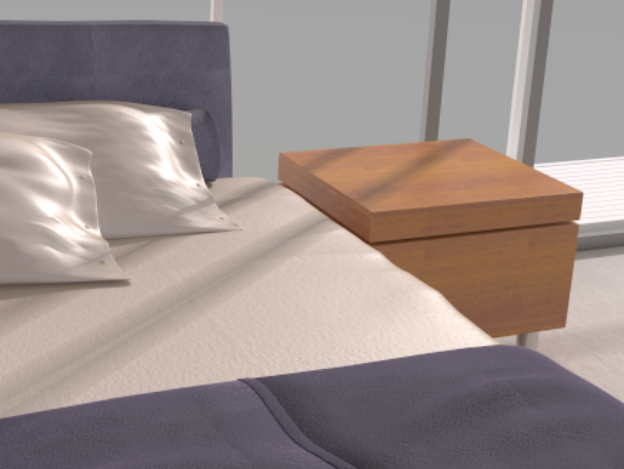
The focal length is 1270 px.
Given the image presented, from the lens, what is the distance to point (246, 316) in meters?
2.41

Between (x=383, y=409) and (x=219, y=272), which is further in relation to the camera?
(x=219, y=272)

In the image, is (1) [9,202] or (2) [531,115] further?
(2) [531,115]

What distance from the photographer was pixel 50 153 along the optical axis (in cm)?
277

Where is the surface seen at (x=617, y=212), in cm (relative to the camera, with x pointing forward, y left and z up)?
(484, -116, 8)

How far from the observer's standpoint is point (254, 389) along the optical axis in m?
2.07

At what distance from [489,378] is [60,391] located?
72 cm

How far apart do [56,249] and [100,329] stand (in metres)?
0.31

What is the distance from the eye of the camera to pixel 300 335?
2340 mm

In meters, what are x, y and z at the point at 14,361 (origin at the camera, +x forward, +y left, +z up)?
(2.17, 0.51, -0.22)

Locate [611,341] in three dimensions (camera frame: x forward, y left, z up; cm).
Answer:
(385, -91, -32)

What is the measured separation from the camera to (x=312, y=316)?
7.97 feet

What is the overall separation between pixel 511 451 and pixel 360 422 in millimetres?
238

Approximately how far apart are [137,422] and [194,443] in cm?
11

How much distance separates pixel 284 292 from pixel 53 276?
0.46 meters

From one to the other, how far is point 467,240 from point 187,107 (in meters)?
0.80

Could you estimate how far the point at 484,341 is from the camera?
2.38 m

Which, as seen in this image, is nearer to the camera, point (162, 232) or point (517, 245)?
point (162, 232)

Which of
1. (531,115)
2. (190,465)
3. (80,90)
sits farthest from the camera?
(531,115)

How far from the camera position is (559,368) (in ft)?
7.37

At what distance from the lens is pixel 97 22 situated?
3.18 metres

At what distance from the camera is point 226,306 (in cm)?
246

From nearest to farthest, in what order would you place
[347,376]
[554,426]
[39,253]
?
[554,426]
[347,376]
[39,253]
